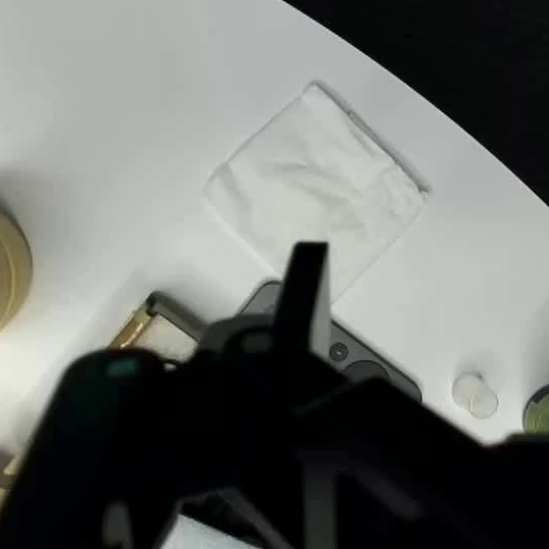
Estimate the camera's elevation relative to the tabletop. 0.499 m.
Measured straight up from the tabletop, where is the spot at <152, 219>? 0.000 m.
